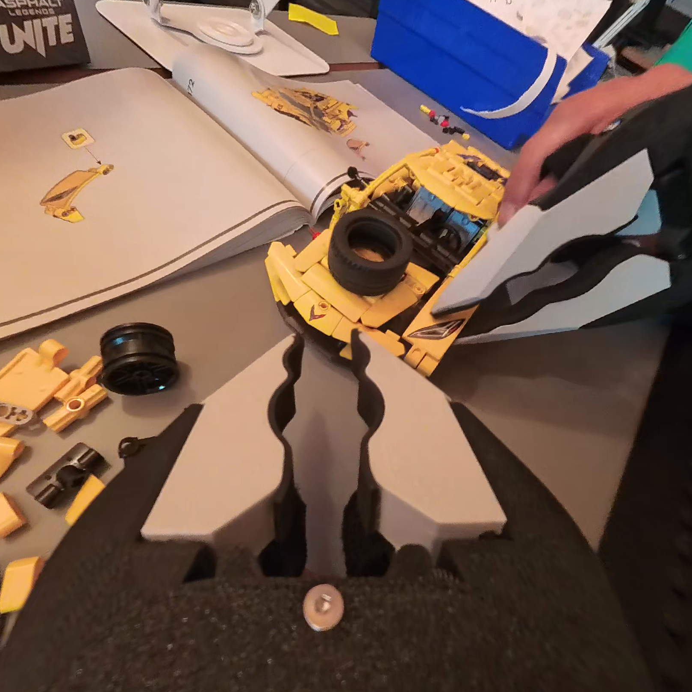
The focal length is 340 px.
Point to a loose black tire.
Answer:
[369, 255]

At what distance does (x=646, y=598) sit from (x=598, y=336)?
0.210m

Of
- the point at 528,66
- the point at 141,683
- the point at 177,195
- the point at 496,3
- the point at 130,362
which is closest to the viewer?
the point at 141,683

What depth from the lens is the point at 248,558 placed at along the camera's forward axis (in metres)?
0.056

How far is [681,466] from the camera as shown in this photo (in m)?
0.219

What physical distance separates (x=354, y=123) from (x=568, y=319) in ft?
1.111

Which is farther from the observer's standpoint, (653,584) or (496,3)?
(496,3)

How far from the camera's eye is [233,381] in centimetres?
10.0

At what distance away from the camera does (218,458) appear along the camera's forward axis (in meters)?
0.075

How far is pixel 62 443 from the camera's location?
0.139 metres

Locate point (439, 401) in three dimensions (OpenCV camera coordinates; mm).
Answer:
(25, 16, 96)

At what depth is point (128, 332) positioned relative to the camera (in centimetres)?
14.6

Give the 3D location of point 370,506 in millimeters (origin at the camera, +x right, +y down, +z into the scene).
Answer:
(5, 35, 73)

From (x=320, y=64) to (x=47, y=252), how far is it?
437 mm

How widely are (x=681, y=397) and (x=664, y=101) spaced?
0.734 feet

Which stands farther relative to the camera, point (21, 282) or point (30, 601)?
point (21, 282)

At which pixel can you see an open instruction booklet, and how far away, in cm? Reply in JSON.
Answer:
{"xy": [99, 188], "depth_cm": 22.0}

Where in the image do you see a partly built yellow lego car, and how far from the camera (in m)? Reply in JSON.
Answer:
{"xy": [369, 307], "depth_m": 0.185}

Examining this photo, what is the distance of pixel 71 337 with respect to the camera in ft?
0.544

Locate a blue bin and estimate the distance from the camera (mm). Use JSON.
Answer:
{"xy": [455, 45], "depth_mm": 480}

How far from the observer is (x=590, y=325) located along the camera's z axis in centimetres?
18.1
